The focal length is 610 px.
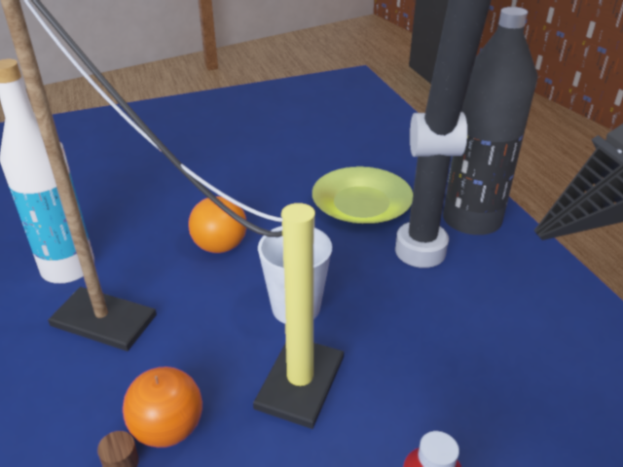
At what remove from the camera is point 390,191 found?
0.992 metres

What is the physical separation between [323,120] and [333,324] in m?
0.550

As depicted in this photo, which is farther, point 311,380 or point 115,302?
point 115,302

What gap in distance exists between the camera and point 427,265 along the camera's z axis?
2.790 ft

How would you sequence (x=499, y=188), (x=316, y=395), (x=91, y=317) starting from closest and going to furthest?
(x=316, y=395), (x=91, y=317), (x=499, y=188)

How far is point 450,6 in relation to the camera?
61.7 cm

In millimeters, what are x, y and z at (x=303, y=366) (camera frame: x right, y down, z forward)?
(-9, 143, 658)

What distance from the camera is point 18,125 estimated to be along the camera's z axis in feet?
2.301

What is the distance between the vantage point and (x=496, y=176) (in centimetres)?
85.4

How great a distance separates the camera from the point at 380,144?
3.702ft

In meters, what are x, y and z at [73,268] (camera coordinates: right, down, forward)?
(-0.327, 0.048, 0.822)

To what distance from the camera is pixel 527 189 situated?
270.6cm

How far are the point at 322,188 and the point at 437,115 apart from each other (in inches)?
12.04

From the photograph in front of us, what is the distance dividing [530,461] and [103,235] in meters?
0.645

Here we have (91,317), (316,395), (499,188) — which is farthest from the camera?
(499,188)

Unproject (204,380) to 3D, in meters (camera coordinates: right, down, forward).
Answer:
(-0.123, 0.170, 0.698)

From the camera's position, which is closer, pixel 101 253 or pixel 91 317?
pixel 91 317

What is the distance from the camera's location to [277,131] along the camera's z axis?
3.834ft

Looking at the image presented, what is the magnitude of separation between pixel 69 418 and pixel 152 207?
1.311 ft

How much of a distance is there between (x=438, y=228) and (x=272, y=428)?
1.175 feet

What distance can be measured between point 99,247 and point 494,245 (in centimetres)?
57.5

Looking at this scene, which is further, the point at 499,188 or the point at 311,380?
the point at 499,188

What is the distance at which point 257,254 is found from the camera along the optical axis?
2.883 ft
